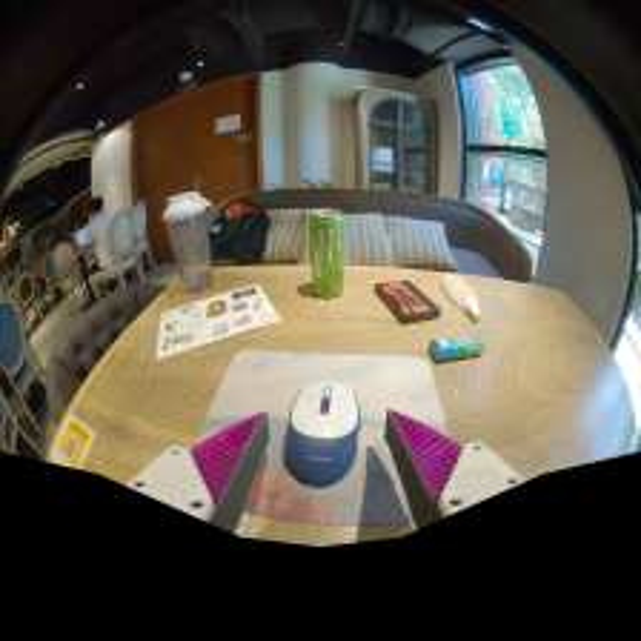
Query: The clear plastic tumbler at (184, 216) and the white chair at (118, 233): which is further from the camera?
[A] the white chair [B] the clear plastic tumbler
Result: A
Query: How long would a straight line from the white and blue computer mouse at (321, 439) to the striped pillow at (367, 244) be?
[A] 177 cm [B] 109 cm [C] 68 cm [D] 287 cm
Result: B
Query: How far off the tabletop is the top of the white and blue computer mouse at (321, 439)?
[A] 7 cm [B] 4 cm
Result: B
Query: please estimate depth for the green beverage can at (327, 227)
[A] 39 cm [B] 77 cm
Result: A
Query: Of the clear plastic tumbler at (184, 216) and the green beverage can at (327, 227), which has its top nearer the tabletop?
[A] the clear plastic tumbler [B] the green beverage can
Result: B
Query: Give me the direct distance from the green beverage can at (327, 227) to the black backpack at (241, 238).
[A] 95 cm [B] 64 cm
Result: A
